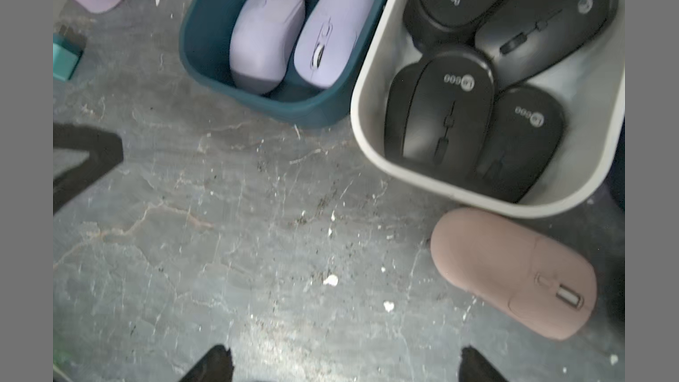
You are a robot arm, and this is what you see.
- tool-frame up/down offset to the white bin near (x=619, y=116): 1.8 inches up.
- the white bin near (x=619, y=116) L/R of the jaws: Right.
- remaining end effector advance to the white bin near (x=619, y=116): 4.4 inches.
